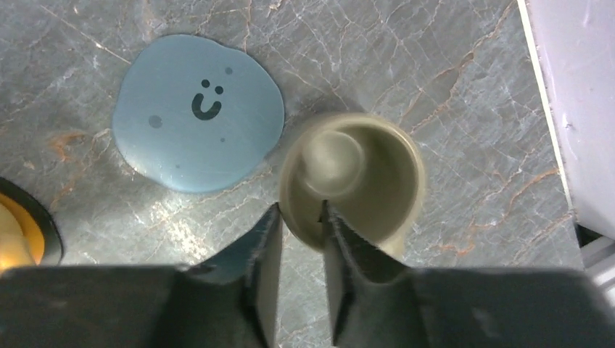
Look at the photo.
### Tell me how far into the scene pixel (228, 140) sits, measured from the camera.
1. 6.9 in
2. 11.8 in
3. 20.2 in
1. 6.9 in

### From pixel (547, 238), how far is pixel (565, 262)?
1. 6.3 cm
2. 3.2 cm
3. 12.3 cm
2. 3.2 cm

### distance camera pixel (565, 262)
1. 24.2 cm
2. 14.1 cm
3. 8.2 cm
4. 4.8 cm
1. 24.2 cm

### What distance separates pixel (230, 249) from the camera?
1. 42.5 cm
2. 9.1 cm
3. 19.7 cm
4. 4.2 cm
2. 9.1 cm

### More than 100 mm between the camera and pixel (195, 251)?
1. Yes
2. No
1. Yes

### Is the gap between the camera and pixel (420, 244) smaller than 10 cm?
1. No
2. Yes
1. No

